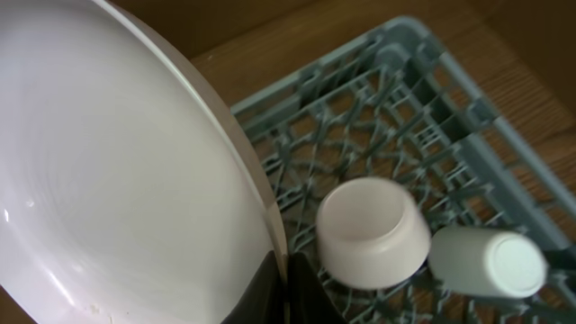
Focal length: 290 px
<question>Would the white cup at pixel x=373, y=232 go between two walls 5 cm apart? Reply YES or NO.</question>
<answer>NO</answer>
